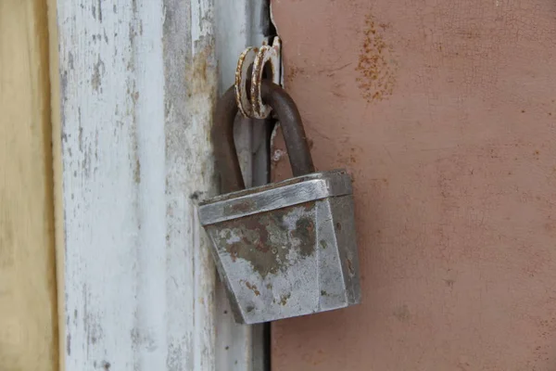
For the padlock, the width is 0.07 m.
Along its longest axis, the padlock measures 0.11 m.
